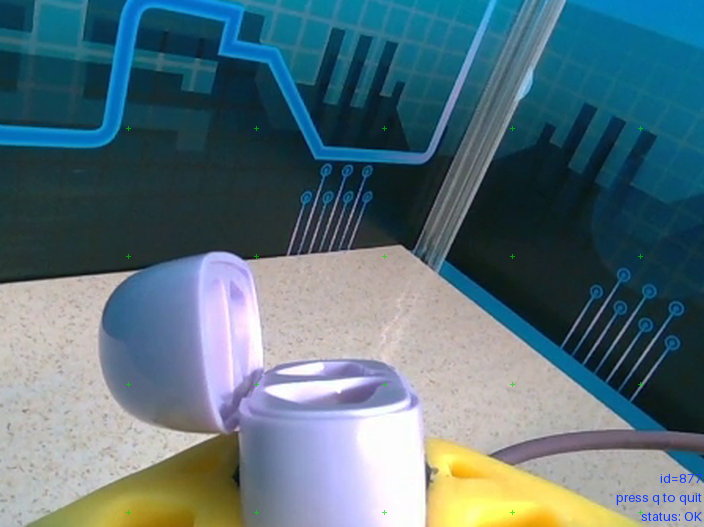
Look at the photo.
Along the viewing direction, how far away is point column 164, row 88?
Estimated at 0.578 m.

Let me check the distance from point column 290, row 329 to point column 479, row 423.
Estimated: 0.221 m.

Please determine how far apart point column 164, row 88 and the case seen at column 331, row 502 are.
Close to 0.581 m.

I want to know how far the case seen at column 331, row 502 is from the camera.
About 0.059 m from the camera.

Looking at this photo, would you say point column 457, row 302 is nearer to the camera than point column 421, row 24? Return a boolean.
false

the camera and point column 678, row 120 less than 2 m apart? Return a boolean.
true

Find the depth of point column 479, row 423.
I'd estimate 0.640 m.

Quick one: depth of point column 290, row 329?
Roughly 0.670 m from the viewpoint.

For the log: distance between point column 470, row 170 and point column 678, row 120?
The distance is about 0.288 m.

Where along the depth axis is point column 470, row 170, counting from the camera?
Maybe 0.930 m.

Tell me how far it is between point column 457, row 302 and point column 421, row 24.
0.372 m or so.

